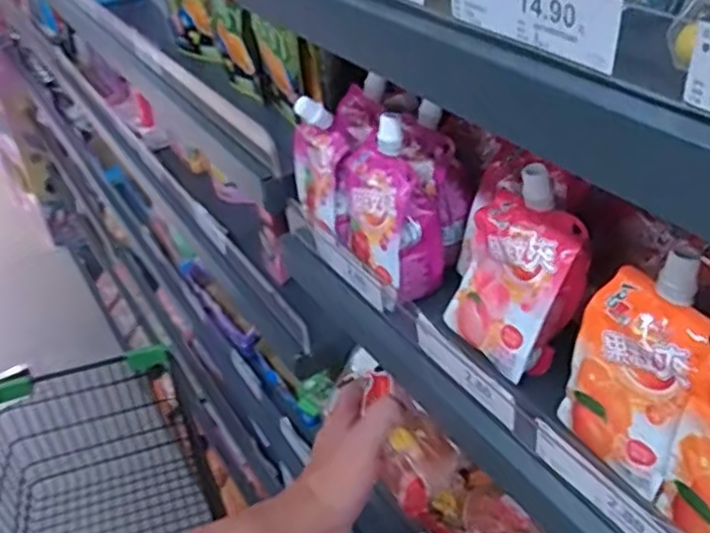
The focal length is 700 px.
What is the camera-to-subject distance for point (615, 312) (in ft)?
1.29

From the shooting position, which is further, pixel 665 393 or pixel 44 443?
pixel 44 443

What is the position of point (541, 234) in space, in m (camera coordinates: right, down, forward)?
(0.120, -0.021, 0.450)

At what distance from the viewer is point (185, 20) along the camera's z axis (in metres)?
0.90

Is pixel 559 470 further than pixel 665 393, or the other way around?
pixel 559 470

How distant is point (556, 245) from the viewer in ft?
1.45

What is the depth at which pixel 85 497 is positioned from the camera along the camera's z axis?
1.51m

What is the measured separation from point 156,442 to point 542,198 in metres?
1.32

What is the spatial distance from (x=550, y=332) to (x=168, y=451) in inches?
50.52

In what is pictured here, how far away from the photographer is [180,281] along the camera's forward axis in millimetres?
1317

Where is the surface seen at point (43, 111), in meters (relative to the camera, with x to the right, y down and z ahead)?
(-1.176, -0.583, 2.631)

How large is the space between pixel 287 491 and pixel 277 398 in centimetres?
52.1

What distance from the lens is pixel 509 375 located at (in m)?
0.48

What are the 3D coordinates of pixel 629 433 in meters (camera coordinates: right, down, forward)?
(0.157, 0.095, 0.397)

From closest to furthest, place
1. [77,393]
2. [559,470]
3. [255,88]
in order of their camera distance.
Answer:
[559,470], [255,88], [77,393]

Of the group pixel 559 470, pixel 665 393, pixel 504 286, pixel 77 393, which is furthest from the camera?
pixel 77 393

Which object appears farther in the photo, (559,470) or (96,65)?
(96,65)

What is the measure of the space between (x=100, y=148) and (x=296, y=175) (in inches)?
58.01

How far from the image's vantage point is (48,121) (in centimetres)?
267.5

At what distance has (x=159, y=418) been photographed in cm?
154.5

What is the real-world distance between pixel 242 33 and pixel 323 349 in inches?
14.02

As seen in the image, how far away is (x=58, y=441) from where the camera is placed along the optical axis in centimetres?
145.7

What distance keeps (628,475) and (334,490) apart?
0.762 ft
